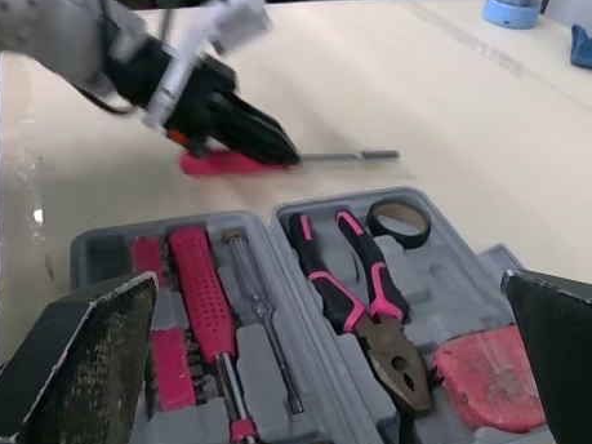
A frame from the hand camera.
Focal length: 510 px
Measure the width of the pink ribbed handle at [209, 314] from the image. about 2.1 cm
